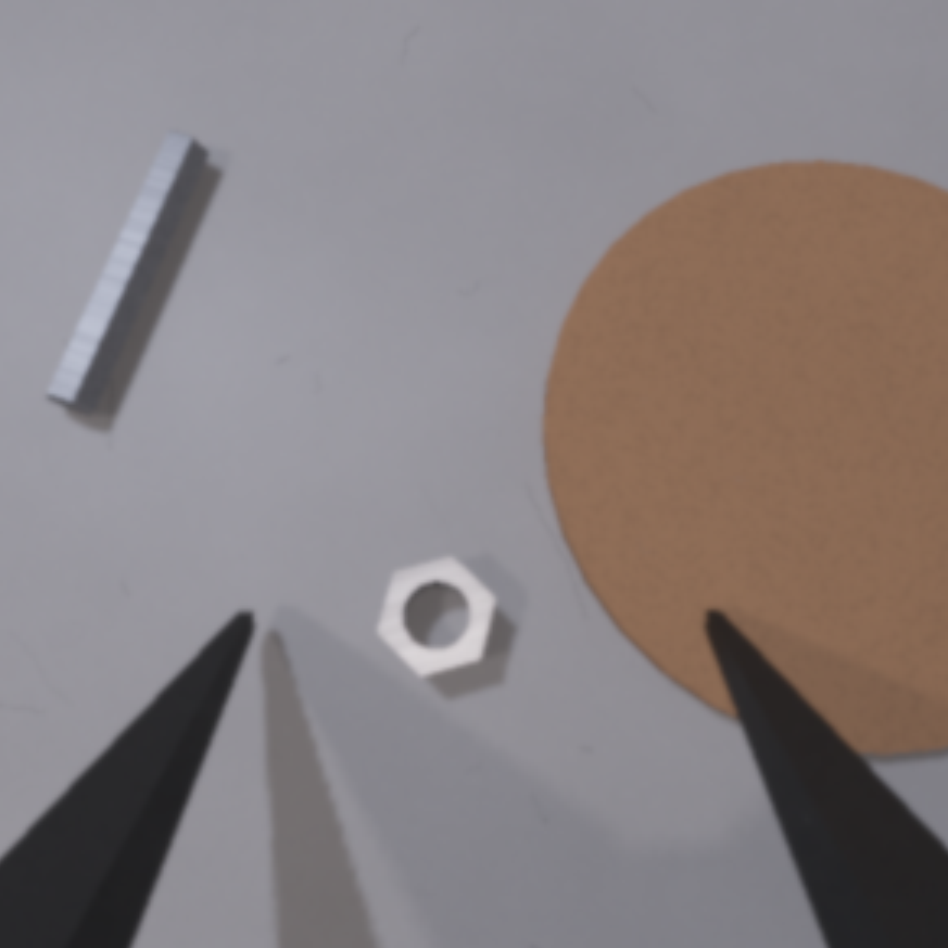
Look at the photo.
The side-to-side move that centers the gripper on the nut is 0.3 inches left.
Before approaching the coaster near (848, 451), the arm must first move 2.5 inches right and 0.8 inches up.
To bring the tool in line with the driver bit, nudge it left.
